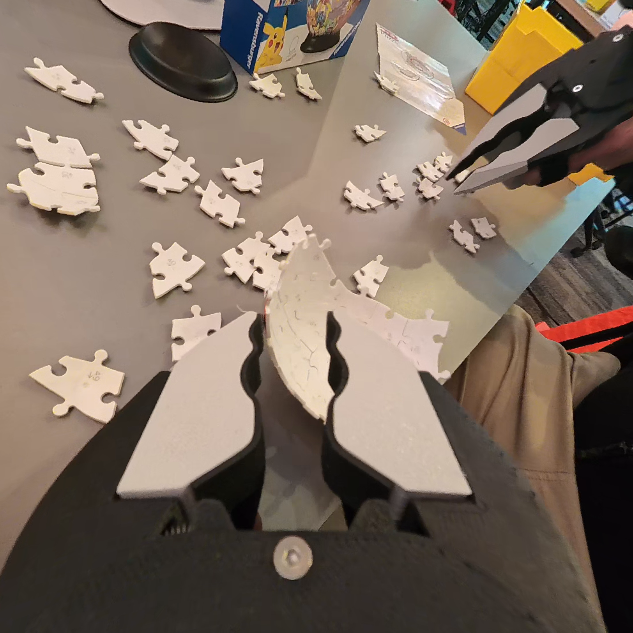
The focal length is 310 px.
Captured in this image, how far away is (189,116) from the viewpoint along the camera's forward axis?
26.4 centimetres

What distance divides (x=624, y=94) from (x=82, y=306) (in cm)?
42.6

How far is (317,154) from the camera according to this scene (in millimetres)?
317

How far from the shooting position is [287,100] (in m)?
0.338

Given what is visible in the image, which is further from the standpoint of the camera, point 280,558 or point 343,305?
point 343,305

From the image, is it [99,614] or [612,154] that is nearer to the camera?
[99,614]

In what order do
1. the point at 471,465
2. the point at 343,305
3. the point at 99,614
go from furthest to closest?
the point at 343,305 → the point at 471,465 → the point at 99,614

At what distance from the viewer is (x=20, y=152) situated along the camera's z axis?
0.605 feet

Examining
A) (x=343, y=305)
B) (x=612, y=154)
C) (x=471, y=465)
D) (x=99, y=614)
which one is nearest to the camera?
(x=99, y=614)

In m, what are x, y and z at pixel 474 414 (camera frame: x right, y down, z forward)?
(0.157, 0.100, 0.319)

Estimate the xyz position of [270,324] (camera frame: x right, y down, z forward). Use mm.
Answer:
(-23, 5, 155)

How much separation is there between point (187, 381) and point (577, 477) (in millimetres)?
319

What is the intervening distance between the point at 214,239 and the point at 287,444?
0.143m

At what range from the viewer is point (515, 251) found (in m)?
0.396

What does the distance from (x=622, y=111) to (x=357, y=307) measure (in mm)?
280

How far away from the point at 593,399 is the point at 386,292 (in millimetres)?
225

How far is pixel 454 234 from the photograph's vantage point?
35.0 centimetres

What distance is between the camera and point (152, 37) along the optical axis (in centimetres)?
27.0

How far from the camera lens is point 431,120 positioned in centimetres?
47.4

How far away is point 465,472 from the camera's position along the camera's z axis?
65 mm

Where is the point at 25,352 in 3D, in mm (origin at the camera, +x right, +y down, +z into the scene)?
(-137, 18, 137)

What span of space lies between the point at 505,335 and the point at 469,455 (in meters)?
0.335

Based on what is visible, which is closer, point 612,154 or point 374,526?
point 374,526
